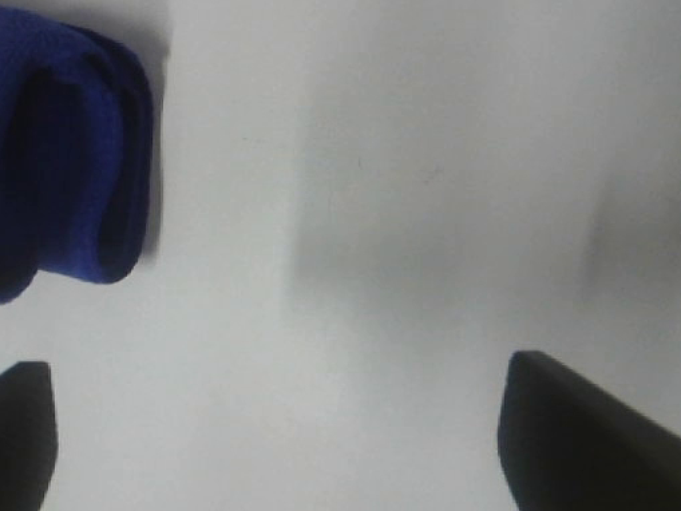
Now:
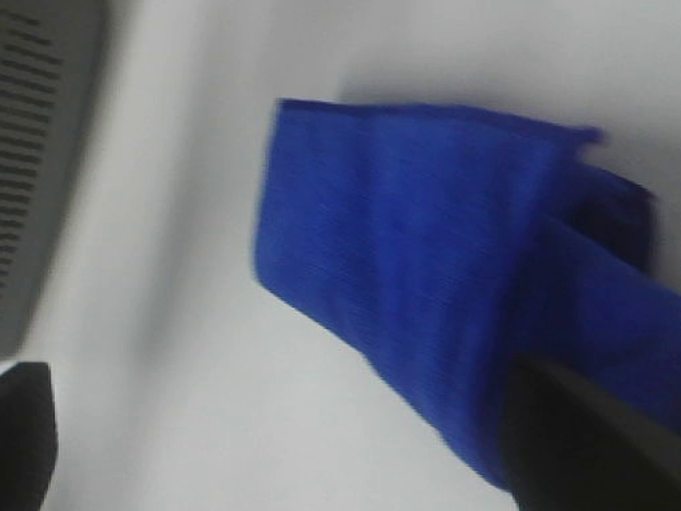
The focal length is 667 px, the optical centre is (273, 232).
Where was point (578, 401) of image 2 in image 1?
on the gripper
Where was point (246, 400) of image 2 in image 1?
out of view
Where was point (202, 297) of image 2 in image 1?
out of view
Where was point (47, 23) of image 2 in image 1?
out of view
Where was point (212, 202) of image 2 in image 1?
out of view
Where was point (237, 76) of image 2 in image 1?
out of view
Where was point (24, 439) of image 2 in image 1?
on the gripper
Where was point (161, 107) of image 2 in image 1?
out of view
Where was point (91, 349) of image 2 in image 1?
out of view
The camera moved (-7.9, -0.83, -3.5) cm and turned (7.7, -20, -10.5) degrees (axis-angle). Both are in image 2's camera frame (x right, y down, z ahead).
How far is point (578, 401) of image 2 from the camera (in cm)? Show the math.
Same point in image 1: it moves with the camera, so can't triangulate
Depth ≈ 9.7 cm
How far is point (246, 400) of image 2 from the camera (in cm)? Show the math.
Same point in image 1: out of view, so can't triangulate
Depth ≈ 33.7 cm
